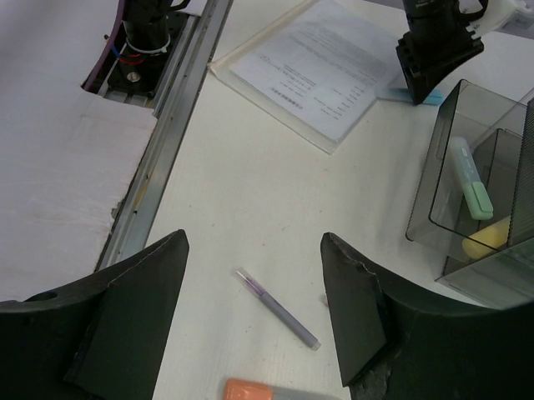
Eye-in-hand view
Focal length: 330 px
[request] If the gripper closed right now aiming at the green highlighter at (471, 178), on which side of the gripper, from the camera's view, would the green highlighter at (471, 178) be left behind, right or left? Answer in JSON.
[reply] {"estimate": "right"}
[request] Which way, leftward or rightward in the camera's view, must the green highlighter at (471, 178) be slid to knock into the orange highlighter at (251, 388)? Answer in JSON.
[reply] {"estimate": "leftward"}
